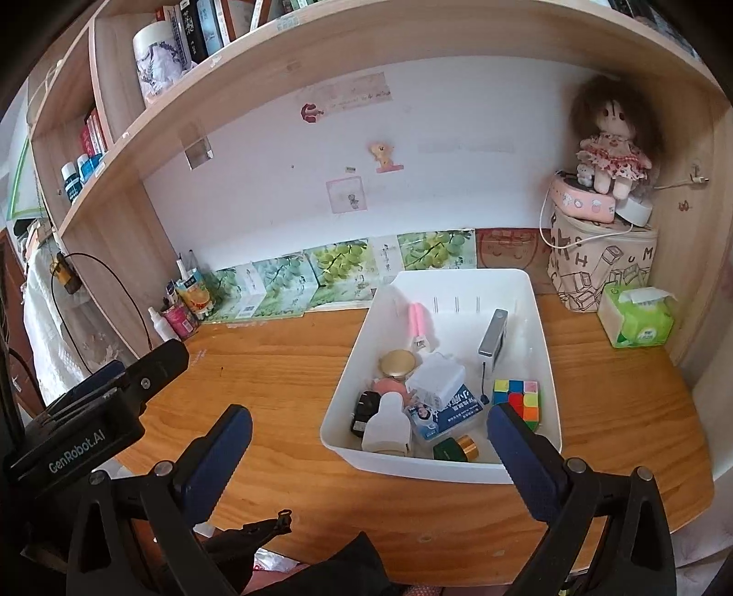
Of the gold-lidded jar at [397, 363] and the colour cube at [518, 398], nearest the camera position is the colour cube.
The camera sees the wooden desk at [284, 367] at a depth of 496 mm.
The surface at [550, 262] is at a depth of 498 mm.
